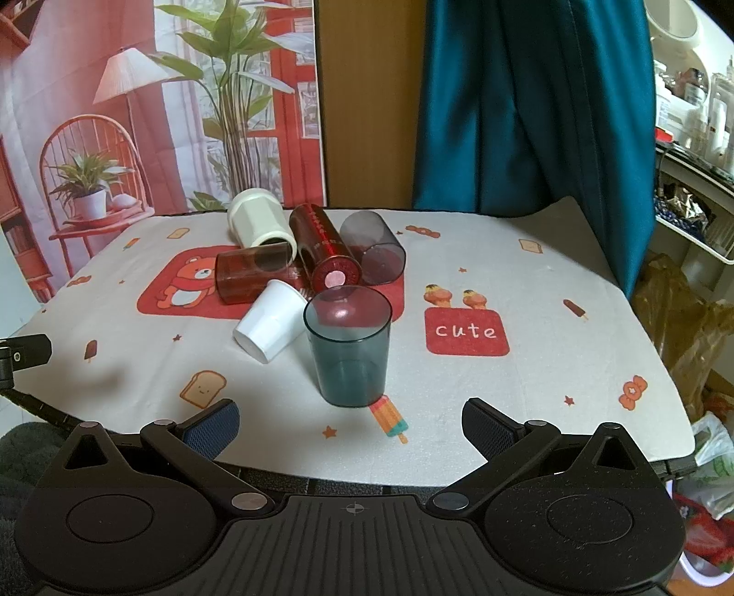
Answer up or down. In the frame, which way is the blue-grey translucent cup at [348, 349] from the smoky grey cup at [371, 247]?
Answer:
Down
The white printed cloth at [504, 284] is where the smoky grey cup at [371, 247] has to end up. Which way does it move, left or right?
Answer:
Right
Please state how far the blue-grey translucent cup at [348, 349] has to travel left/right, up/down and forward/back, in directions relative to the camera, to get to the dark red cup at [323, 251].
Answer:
3.2 centimetres to the left / 10.0 centimetres up / 14.9 centimetres forward
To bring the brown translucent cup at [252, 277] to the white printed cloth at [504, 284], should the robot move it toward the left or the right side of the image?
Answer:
Right
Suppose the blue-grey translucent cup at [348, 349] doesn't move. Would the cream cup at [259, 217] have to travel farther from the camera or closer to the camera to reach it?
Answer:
Closer
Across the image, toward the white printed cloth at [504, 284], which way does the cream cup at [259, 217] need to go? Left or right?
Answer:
Right
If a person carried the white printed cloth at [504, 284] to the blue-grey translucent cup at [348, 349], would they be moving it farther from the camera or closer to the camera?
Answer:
Closer
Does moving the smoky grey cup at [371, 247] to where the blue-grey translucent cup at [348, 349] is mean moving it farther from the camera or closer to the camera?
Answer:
Closer
